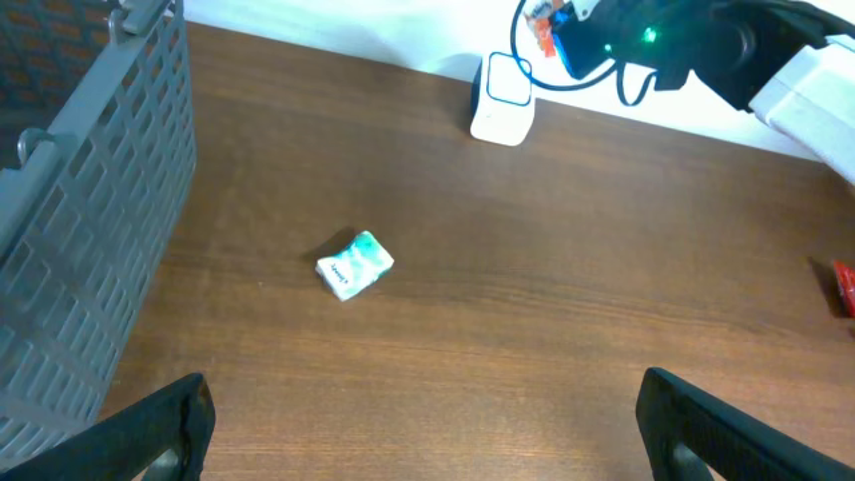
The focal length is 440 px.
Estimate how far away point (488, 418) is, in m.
0.472
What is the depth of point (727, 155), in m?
0.852
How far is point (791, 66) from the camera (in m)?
0.284
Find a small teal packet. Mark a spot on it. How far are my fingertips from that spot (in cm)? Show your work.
Where the fingertips would meet: at (424, 394), depth ~ 9.5 cm
Small teal packet: at (354, 267), depth ~ 48.6 cm
Forward = object depth - fingertip depth = 48.6 - 9.5 = 39.1 cm
Right of the fingertips ~ -8.2 cm
Down from the fingertips ~ -0.4 cm
Total distance = sqrt(forward**2 + right**2 + down**2) = sqrt(39.1**2 + (-8.2)**2 + (-0.4)**2) = 40.0 cm
